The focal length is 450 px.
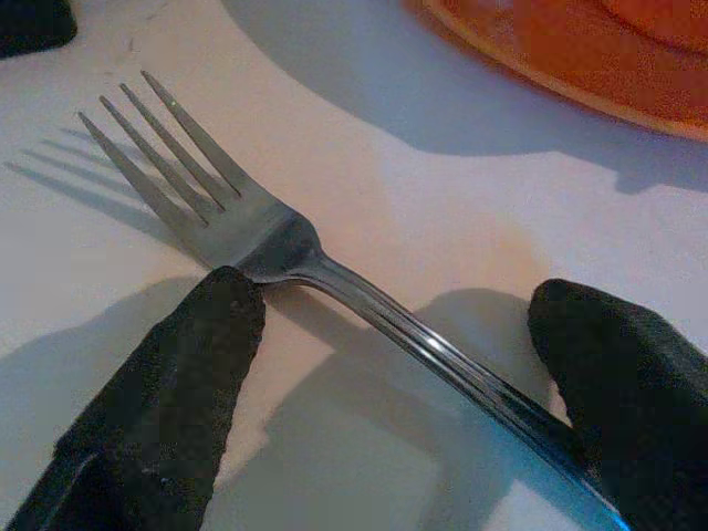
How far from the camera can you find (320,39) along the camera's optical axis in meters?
0.166

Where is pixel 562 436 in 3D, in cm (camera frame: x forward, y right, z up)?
(8.7, 4.0, -3.3)

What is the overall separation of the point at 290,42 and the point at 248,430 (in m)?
0.137

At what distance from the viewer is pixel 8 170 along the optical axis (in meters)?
0.133

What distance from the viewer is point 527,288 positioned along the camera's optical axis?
4.54 inches

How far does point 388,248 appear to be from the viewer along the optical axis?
12.1 cm

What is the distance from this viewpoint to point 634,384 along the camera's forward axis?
0.221 ft

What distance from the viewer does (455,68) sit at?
6.13 inches

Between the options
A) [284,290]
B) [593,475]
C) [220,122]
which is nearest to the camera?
[593,475]

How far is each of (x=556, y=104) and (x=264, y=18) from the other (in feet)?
0.373

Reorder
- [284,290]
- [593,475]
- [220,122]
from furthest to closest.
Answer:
[220,122] > [284,290] > [593,475]

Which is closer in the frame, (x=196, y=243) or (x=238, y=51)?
(x=196, y=243)

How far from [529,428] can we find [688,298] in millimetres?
62

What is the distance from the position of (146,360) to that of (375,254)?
0.066 metres

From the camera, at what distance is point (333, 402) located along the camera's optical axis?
100 mm

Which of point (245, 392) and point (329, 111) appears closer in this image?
point (245, 392)

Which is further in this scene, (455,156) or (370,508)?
(455,156)

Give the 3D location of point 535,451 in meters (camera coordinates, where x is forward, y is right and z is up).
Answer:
(0.091, 0.036, -0.038)

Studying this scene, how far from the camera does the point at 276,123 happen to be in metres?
0.144

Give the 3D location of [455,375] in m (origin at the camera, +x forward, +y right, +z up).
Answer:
(0.095, 0.021, -0.023)

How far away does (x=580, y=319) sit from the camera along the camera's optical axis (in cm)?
8.3

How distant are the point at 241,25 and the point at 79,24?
63mm
